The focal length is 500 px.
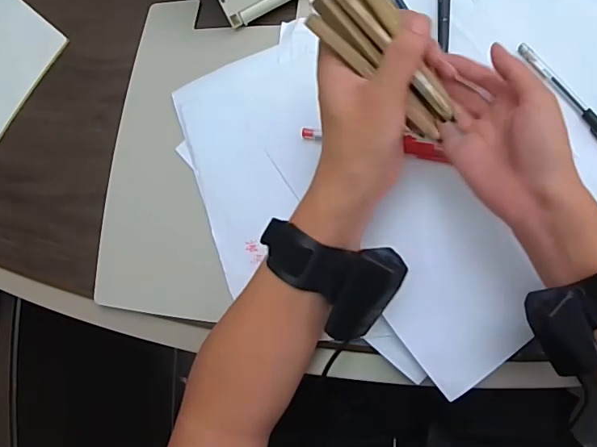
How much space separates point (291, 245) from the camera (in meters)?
0.327

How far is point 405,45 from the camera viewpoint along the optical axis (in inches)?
10.96

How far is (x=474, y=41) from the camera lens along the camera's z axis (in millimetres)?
395

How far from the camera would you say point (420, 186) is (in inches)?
15.81

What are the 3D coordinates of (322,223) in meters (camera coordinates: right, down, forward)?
(0.015, 0.000, 0.314)

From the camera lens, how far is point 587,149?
36.6 cm

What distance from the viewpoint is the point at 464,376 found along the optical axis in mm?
349

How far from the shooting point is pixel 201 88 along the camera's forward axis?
0.455 m

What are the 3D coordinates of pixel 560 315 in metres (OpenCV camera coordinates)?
(0.148, 0.058, 0.257)

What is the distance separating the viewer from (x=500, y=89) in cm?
32.1

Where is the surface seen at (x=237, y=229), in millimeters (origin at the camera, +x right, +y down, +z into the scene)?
(-52, 6, 420)

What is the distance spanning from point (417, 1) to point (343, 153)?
0.216m

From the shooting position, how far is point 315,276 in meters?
0.324
